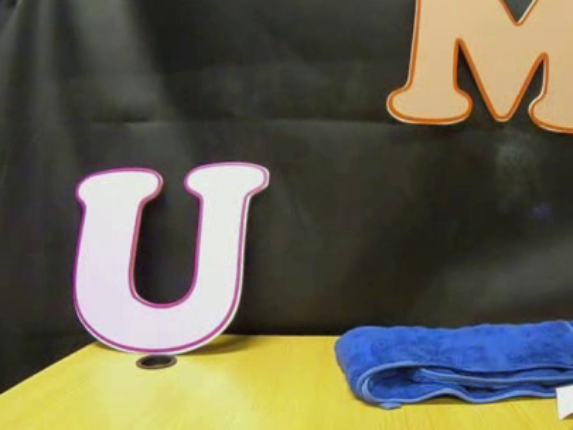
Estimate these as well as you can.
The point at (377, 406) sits 37.5 cm from the camera.
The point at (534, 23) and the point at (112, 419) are 74.6 cm apart.
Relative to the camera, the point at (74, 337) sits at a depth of 63.6 cm.
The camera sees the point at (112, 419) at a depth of 36.0 cm.
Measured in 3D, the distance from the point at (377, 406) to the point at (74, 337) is 49.6 cm.
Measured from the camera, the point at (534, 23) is 53.3 cm away.
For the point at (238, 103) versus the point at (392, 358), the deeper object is the point at (238, 103).
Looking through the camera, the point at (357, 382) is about 39.4 cm away.
